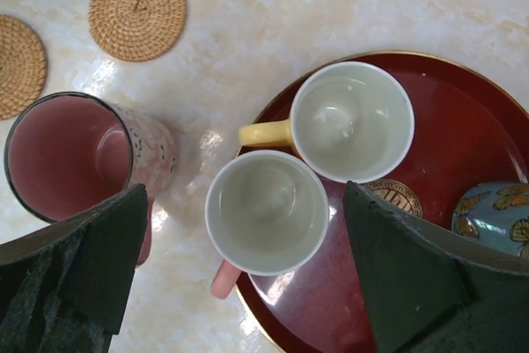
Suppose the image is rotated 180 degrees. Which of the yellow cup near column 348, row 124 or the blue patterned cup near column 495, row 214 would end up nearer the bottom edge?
the yellow cup
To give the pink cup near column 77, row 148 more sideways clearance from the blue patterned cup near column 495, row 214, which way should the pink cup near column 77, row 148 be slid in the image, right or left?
left
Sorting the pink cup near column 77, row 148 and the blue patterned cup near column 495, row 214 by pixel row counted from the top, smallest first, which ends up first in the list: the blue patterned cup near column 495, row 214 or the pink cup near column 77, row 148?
the pink cup
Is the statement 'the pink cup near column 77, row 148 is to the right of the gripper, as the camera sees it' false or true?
false
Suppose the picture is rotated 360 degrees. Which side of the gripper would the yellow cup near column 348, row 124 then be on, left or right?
right
